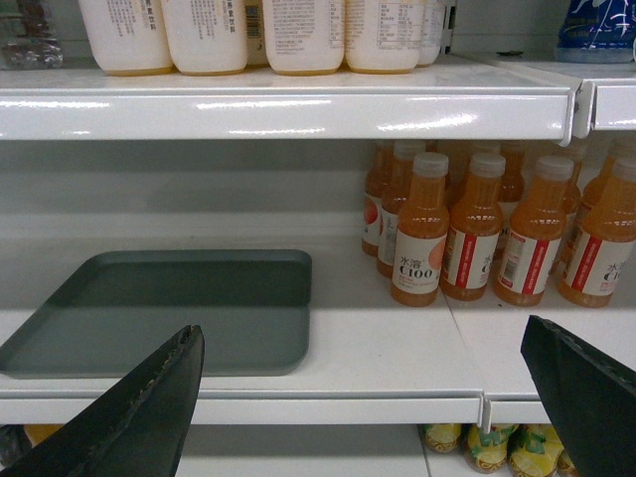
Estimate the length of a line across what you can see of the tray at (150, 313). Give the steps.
Real size ≈ 35.4 cm
Edges: (32, 315), (308, 311)
Size in pixels = √((308 − 32)² + (315 − 311)²) = 276 px
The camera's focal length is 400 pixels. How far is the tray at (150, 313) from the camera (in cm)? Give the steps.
Distance = focal length × real size ÷ size in pixels = 400 × 35.4 ÷ 276 = 51.3 cm
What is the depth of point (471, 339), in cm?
47.7
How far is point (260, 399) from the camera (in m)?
0.404
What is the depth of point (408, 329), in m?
0.490
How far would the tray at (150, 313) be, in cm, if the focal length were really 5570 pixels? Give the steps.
Distance = focal length × real size ÷ size in pixels = 5570 × 35.4 ÷ 276 = 714.4 cm
